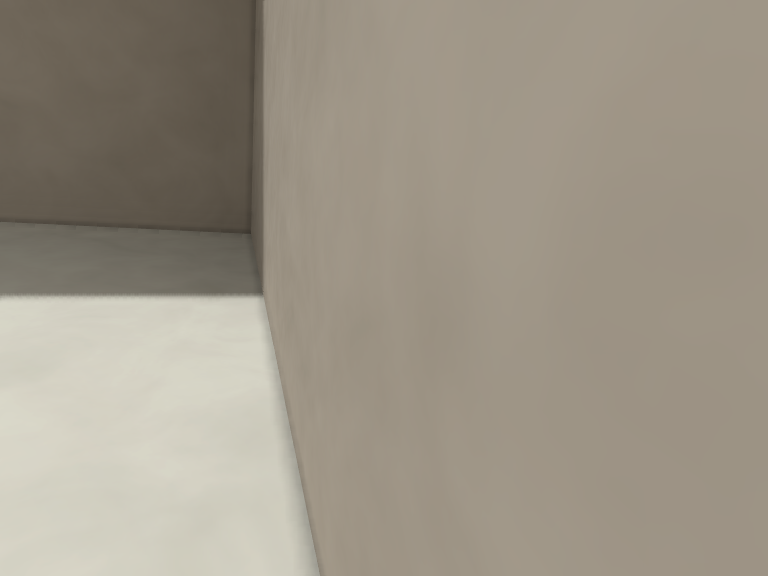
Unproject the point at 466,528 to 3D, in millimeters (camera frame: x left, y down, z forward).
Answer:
(-57, 166, 278)

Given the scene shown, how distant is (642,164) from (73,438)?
1199 millimetres

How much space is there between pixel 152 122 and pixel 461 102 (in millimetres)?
2805

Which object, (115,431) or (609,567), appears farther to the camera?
(115,431)

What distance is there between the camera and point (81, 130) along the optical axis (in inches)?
94.11

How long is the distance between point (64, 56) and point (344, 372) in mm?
2788

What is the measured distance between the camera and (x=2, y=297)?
1.53 metres

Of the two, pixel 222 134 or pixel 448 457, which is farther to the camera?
pixel 222 134

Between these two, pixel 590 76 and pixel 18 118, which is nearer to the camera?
pixel 590 76

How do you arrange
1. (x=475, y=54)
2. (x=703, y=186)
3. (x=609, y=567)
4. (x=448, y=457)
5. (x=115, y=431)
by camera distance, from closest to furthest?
(x=703, y=186)
(x=609, y=567)
(x=475, y=54)
(x=448, y=457)
(x=115, y=431)

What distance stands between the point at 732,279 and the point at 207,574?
85.8 cm

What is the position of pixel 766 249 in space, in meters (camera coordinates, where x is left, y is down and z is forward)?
(-0.117, -0.012, 0.124)

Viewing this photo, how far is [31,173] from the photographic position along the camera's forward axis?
2.38 meters

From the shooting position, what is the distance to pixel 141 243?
238.0 centimetres

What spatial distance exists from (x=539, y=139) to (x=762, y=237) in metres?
0.12

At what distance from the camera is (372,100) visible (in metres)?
0.46

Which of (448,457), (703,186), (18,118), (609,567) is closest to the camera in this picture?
(703,186)

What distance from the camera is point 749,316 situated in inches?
5.02

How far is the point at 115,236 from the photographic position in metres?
2.44

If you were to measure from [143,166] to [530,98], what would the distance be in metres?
2.91

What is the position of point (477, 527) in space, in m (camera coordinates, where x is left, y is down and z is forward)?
(-0.062, 0.158, 0.266)

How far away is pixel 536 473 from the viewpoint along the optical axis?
215mm

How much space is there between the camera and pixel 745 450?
12.8 centimetres
